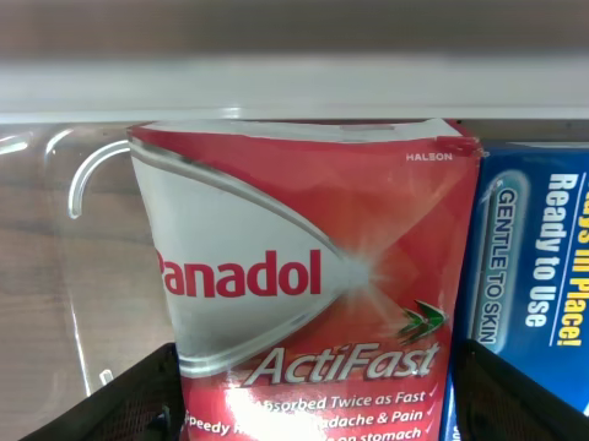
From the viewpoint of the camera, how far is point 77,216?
0.124 m

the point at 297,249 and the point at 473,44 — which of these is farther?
the point at 473,44

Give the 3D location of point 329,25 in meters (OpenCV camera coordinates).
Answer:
(0.009, -0.052, 0.105)

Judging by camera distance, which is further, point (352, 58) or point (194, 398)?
point (352, 58)

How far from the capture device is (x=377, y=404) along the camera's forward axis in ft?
0.281

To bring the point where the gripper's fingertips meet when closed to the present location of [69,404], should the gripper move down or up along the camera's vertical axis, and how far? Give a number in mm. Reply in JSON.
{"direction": "down", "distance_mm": 33}

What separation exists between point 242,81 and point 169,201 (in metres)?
0.050

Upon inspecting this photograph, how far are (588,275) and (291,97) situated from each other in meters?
0.085

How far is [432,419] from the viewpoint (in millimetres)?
88

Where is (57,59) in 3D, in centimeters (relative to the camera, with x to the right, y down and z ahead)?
(-6.5, -4.4, 11.1)

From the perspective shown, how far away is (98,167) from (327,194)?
0.078m

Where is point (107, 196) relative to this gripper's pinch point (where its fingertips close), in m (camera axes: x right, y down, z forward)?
(-0.060, -0.041, 0.027)

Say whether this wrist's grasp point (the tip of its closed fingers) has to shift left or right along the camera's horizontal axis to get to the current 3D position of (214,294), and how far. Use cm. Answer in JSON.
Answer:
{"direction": "left", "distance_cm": 1.9}

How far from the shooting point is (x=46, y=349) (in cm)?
14.0

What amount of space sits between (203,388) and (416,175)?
6.2 centimetres

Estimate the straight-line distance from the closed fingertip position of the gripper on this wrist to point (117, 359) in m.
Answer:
0.079

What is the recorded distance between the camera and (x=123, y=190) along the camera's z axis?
0.121 meters

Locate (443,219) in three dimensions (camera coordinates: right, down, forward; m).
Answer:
(0.030, 0.000, 0.077)

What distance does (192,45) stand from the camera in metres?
0.108

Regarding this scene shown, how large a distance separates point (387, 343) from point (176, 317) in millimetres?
44

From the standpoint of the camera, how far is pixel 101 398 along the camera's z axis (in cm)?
6.7

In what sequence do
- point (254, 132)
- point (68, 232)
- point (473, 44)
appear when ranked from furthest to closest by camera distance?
point (68, 232), point (473, 44), point (254, 132)

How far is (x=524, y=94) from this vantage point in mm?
107

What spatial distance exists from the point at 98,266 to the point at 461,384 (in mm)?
110

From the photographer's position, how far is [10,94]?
115mm

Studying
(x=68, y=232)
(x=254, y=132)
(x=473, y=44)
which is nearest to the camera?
(x=254, y=132)
